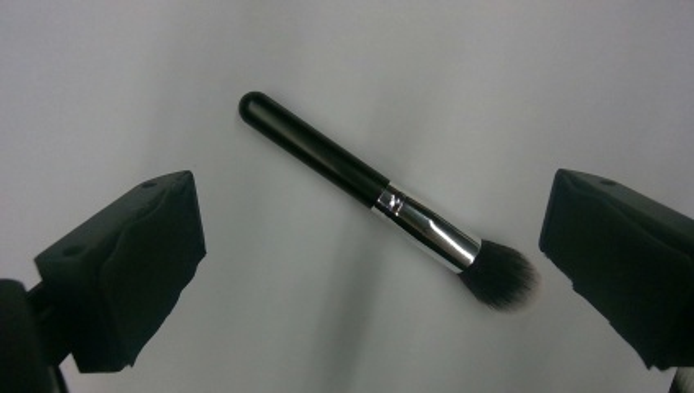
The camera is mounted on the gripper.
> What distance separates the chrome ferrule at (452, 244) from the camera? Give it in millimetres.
about 160 mm
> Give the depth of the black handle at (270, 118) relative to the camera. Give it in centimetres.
about 16.3 cm
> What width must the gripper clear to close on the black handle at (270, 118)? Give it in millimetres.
about 14 mm
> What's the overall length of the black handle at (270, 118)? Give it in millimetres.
about 76 mm
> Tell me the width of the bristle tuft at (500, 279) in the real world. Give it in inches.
about 1.1 in
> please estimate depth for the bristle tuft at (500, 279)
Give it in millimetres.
about 158 mm
